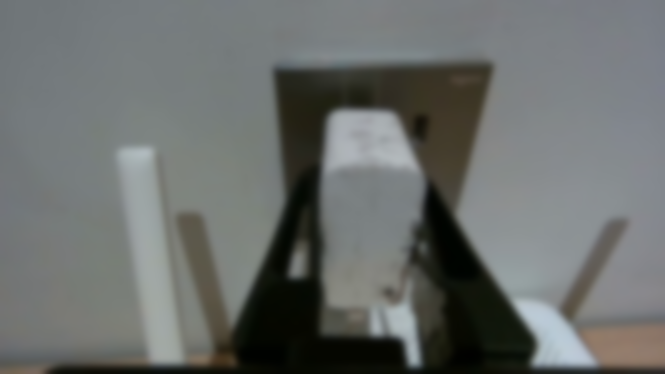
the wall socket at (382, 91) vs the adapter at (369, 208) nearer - The adapter
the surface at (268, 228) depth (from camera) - 18.4 centimeters
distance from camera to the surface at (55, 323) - 21.3 centimeters
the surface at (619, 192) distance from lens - 18.9 centimeters
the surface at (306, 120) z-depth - 14.5 centimeters
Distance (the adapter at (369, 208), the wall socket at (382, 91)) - 6.1 centimeters
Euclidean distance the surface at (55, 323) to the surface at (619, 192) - 35.0 centimeters
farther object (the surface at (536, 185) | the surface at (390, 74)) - The surface at (536, 185)
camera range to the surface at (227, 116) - 15.0 centimeters
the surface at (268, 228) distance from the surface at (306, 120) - 6.8 centimeters
